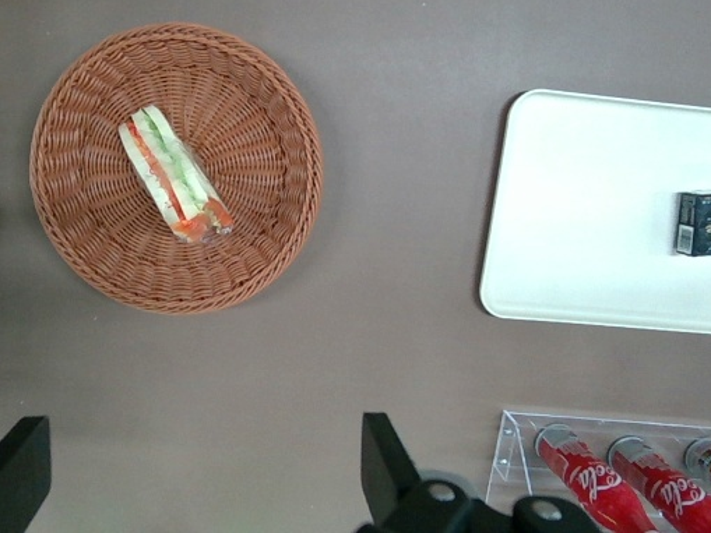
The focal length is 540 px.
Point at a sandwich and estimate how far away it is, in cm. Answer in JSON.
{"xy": [175, 177], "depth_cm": 49.7}
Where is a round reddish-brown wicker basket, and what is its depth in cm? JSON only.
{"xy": [267, 88], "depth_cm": 54.7}
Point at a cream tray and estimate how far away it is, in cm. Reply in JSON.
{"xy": [587, 214], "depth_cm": 62.5}
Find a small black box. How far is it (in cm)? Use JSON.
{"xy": [701, 223], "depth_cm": 60.8}
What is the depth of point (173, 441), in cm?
65.1
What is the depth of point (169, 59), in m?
0.554
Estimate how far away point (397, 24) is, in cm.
58.3
